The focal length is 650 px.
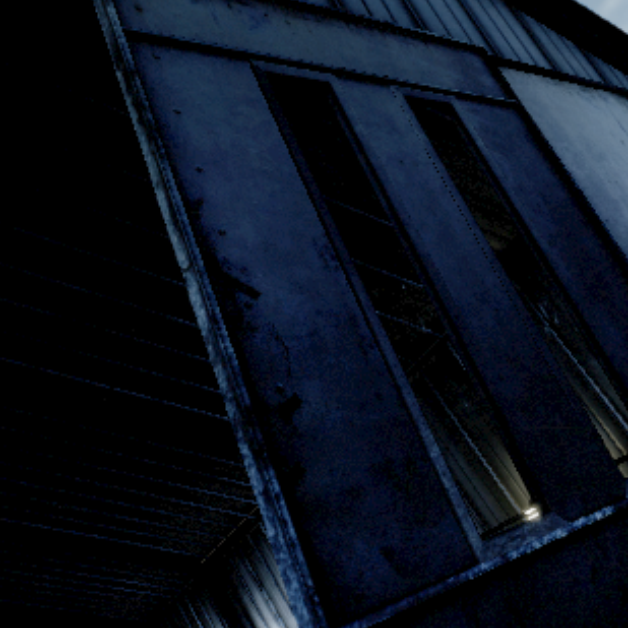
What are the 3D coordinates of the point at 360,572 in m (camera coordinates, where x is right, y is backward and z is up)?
(0.26, -3.42, -1.35)

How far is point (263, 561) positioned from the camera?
93.4 ft

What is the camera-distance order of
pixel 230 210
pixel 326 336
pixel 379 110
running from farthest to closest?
pixel 379 110 → pixel 230 210 → pixel 326 336

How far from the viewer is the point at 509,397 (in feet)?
15.2

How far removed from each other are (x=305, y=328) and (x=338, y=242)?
878mm

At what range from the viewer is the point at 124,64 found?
4880 millimetres

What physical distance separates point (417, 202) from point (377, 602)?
331 centimetres

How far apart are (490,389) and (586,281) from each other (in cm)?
209

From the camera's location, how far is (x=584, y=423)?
4.79 metres

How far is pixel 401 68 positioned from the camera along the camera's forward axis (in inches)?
266

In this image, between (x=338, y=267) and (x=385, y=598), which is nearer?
(x=385, y=598)

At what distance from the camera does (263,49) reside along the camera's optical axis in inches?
229

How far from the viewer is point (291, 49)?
237 inches

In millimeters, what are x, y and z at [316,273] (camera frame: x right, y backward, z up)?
(27, -4522, 287)

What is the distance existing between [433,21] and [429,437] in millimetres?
6189

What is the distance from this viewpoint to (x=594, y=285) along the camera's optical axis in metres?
5.98

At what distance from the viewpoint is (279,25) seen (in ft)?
20.2

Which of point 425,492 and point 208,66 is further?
point 208,66

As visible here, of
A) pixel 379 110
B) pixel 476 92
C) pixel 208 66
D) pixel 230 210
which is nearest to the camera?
pixel 230 210

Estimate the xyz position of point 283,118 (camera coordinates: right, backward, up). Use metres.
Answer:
(-0.23, -5.36, 1.60)

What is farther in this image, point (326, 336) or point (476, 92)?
point (476, 92)

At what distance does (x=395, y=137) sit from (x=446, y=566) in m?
3.83

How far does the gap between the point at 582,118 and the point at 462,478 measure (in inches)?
481
